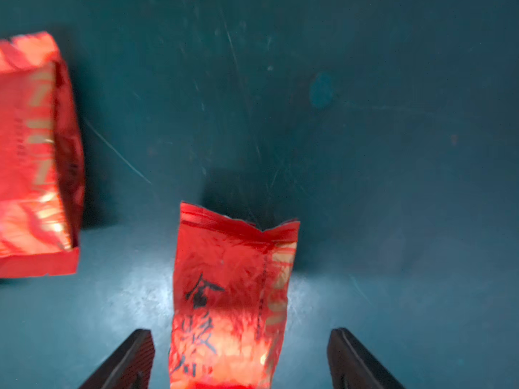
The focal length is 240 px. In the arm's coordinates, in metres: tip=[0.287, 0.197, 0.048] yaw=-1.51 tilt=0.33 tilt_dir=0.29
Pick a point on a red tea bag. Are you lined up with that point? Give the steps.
Red tea bag: at (233, 264)
Spot straight below the gripper: (238, 321)
Offset right in the image ≈ -0.003 m
Offset up in the image ≈ 0.024 m
Image right, in the arm's axes = (cos(yaw), sin(yaw)) = (cos(-1.51), sin(-1.51)) = (0.061, -0.998)
Image up, in the arm's axes = (-sin(yaw), cos(yaw)) = (0.998, 0.061)
Move = offset right × image right + offset up × image up = -0.003 × (0.061, -0.998) + 0.024 × (0.998, 0.061) = (0.024, 0.004) m
New position = tip + move = (0.287, 0.197) + (0.024, 0.004) = (0.311, 0.201) m
Distance to move = √(0.024² + 0.004²) = 0.024 m
Lined up (within 0.02 m)? 0.024 ≥ 0.02, so no
